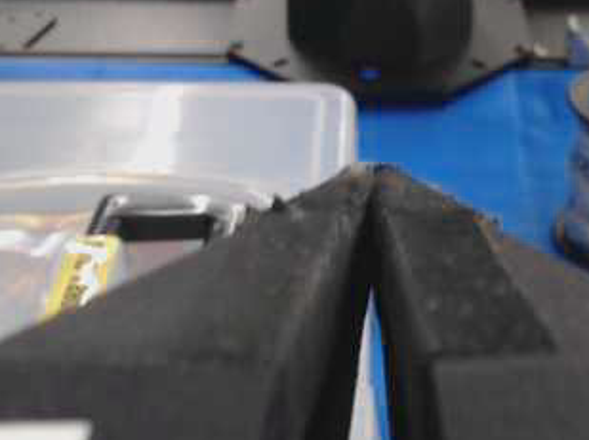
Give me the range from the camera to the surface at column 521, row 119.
0.73 metres
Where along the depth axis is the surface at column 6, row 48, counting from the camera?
0.83 metres
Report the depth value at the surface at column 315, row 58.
0.78 metres
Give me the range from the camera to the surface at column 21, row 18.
0.88 metres
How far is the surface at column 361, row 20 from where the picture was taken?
0.75 metres
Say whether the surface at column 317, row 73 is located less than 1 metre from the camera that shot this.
yes
